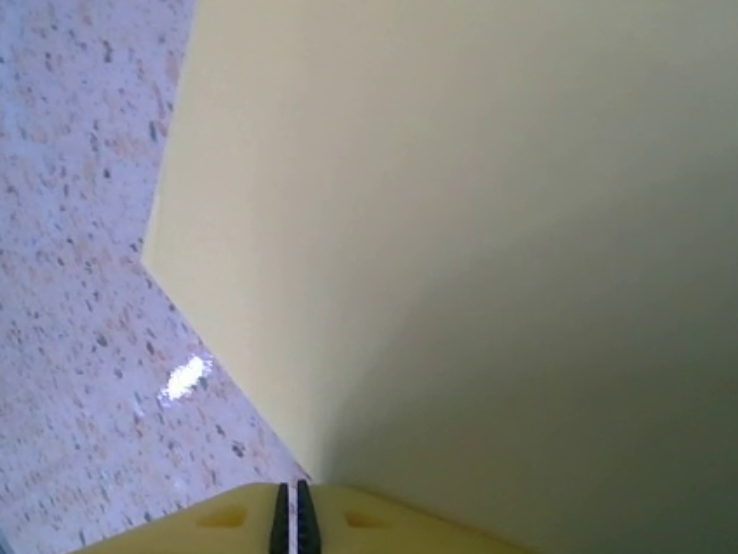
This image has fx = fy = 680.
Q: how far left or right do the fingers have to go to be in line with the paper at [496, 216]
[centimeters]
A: Right 1.9 cm.
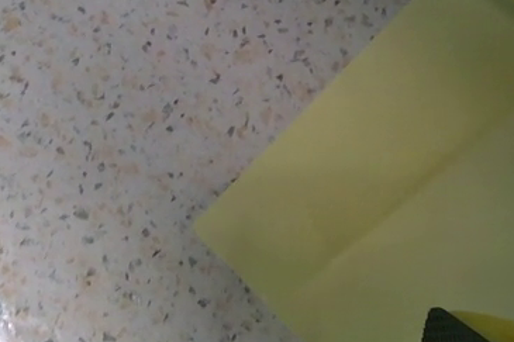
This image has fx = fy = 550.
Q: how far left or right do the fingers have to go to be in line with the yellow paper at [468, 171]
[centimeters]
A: Right 8.0 cm.
